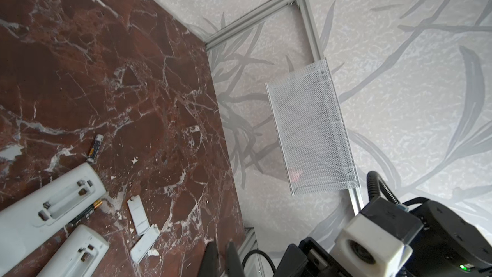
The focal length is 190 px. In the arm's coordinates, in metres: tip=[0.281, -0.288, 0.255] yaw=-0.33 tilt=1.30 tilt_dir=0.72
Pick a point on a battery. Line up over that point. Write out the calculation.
Battery: pixel (94, 150)
Spot straight below the gripper: (22, 259)
Offset right in the image ≈ 0.032 m
Offset up in the image ≈ 0.132 m
Image right, in the arm's axes = (cos(yaw), sin(yaw)) = (cos(-0.33), sin(-0.33)) = (0.946, -0.324)
Image up, in the arm's axes = (-sin(yaw), cos(yaw)) = (0.324, 0.946)
Move = offset right × image right + offset up × image up = 0.032 × (0.946, -0.324) + 0.132 × (0.324, 0.946) = (0.073, 0.115) m
Goal = tip + move = (0.281, -0.288) + (0.073, 0.115) = (0.354, -0.173) m
Distance to move = √(0.073² + 0.115²) = 0.136 m
Lined up before the move (within 0.02 m)? 0.136 ≥ 0.02, so no
